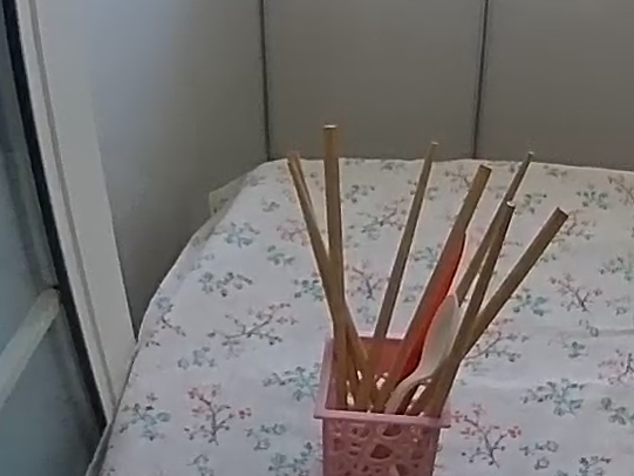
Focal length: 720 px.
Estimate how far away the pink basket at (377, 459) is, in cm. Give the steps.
True size ≈ 6.9 cm
Opposite edges: (321, 426), (437, 444)
Apparent size = √((437 − 321)² + (444 − 426)²) = 117 px
Distance = focal length × true size / apparent size = 720 × 6.9 / 117 = 42.5 cm
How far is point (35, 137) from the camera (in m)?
0.394
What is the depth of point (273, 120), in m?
1.390
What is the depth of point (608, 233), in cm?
75.1
